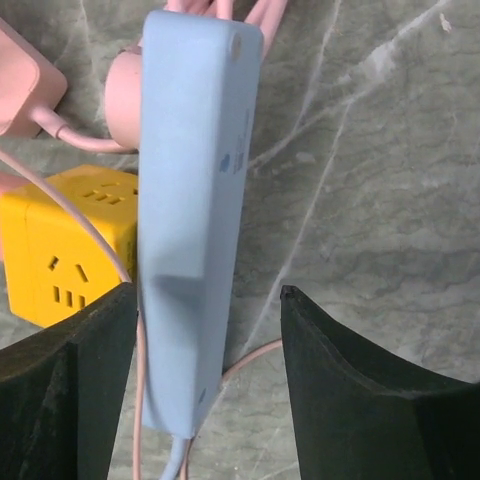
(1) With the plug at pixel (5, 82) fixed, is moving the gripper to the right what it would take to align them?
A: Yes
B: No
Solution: B
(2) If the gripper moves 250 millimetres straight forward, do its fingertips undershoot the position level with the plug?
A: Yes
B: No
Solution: B
